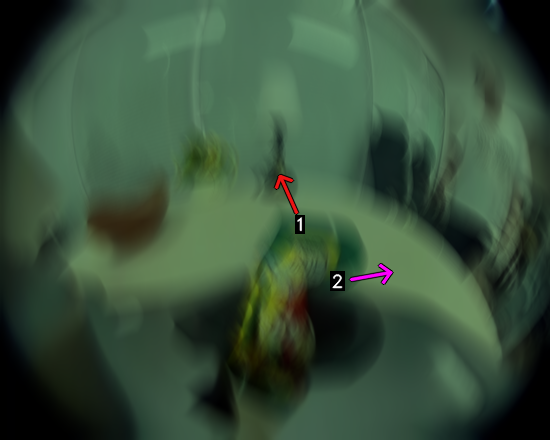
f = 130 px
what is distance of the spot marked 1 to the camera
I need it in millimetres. 453 mm
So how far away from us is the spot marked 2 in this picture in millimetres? 135 mm
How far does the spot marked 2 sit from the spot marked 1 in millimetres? 413 mm
